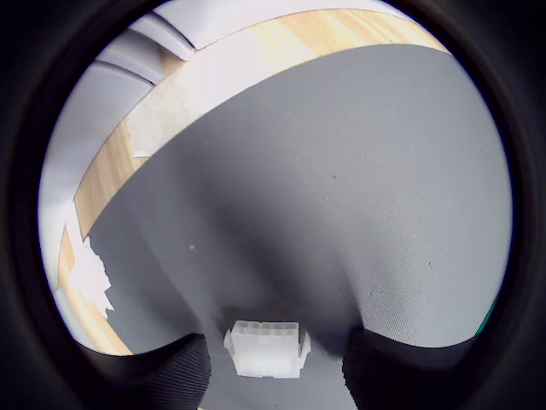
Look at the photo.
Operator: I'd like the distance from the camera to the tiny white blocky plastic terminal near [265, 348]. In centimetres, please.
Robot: 6.6 cm
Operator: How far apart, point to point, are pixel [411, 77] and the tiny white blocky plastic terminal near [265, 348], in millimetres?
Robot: 116 mm
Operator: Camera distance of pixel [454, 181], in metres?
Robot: 0.065 m
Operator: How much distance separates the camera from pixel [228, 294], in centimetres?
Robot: 7.6 cm
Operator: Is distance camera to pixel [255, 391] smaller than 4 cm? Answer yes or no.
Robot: No
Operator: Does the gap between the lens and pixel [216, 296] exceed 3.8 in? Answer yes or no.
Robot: No
